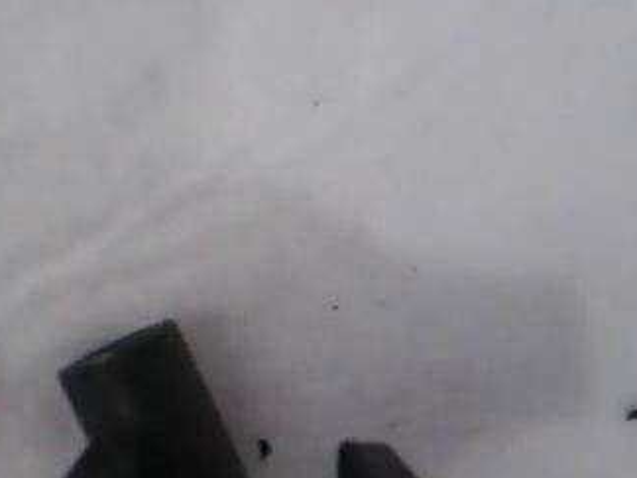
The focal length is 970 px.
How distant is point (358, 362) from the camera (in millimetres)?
148

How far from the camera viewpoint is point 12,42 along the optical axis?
0.136m

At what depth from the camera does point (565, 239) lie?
0.533ft

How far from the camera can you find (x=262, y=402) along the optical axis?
14.3 cm

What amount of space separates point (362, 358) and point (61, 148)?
5.5 cm

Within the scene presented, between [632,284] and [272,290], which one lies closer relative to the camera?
[272,290]

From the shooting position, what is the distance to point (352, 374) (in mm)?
148

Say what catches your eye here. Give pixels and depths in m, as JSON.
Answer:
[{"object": "sleeve", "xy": [170, 455], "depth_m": 0.122}]

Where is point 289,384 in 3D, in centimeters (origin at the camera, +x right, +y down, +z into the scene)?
(-0.4, 2.2, 14.4)

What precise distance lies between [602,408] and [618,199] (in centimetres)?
3.4

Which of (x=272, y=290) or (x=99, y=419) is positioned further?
(x=272, y=290)

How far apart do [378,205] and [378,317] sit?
17 millimetres

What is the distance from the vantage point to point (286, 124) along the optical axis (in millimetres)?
148

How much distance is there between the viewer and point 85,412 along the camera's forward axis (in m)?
0.125

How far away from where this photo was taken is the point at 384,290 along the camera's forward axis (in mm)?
151

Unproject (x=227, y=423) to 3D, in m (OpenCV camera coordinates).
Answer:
(-0.013, 0.027, 0.141)

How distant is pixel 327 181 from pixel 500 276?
32mm

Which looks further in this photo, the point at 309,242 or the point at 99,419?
the point at 309,242
